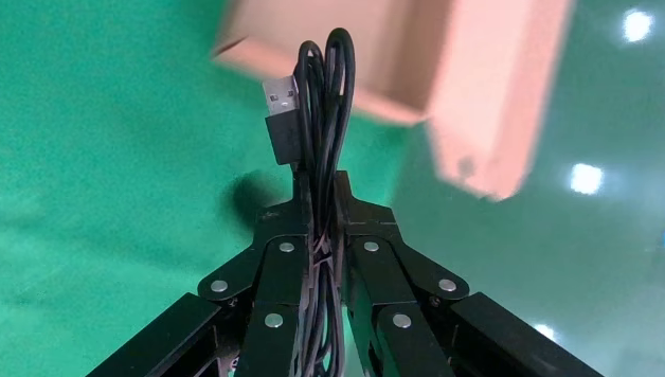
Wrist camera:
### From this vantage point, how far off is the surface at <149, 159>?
Looks like 31.4 cm.

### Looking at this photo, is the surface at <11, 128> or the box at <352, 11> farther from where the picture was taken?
That would be the box at <352, 11>.

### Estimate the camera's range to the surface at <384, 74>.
Around 40.8 cm.

